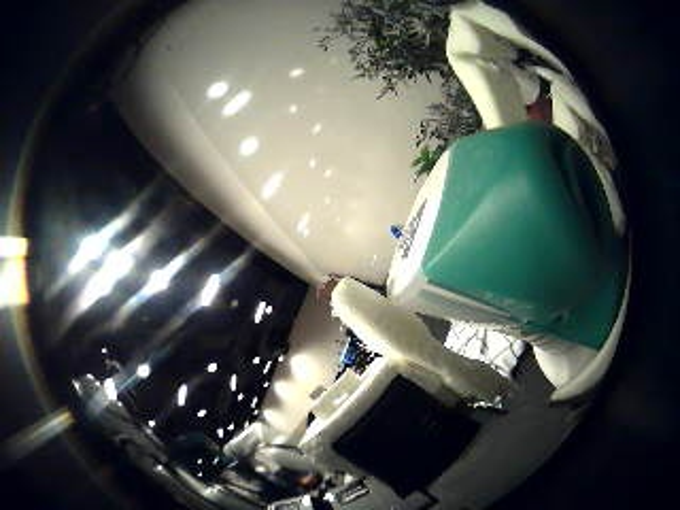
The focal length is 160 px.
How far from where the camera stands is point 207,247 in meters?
2.778

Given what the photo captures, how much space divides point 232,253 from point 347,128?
3.791 m

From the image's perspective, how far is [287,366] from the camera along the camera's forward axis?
5152mm

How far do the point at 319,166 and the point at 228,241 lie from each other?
337.0 cm

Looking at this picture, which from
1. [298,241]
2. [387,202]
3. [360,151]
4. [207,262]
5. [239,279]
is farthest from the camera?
[239,279]

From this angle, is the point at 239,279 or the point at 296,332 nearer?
the point at 239,279

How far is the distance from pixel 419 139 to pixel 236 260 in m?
4.154

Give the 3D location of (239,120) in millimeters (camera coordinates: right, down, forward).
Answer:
(-531, -708, 625)

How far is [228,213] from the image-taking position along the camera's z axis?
248.0 cm

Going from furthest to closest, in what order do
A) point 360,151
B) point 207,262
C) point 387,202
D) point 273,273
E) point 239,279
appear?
point 273,273
point 239,279
point 207,262
point 387,202
point 360,151

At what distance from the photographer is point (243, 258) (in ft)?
12.075

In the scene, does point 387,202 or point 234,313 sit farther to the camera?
point 234,313

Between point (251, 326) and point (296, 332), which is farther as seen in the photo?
point (296, 332)

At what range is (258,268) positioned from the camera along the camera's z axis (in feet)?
13.651

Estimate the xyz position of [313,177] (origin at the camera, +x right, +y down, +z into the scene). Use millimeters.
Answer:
(-147, -448, 927)

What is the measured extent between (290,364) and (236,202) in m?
5.836

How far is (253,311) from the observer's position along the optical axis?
419.9 cm

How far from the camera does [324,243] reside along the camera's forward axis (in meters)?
1.730

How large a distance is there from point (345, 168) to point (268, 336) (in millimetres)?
5728

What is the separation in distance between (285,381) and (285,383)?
86 mm

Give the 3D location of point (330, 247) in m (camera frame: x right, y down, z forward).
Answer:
(-0.080, -0.042, 1.773)

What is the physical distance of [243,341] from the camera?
12.743 ft

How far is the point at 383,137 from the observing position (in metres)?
0.564
